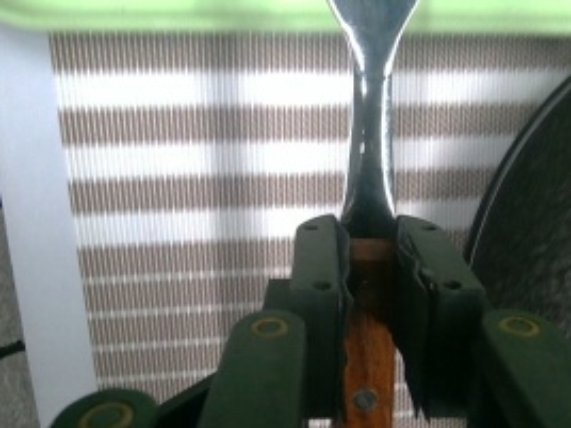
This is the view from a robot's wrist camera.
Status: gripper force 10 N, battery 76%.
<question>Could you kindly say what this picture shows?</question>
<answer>It shows a robot-style gripper holding a wooden-handled metal utensil over a striped brown and white surface.</answer>
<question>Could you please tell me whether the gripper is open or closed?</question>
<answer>The gripper is closed around the handle of a utensil.</answer>
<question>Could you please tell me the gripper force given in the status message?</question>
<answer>The gripper force is 10 N.</answer>
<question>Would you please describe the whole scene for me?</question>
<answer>A dark green gripper is holding a metal utensil by its brown wooden handle, above a surface with brown and white stripes. A light green object runs along the top edge, and part of a dark, round-edged object is visible on the right. A pale strip borders the striped surface on the left.</answer>
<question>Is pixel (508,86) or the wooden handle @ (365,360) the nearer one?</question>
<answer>wooden handle @ (365,360)</answer>
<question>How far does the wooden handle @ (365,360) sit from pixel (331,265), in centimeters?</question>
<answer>2.4</answer>
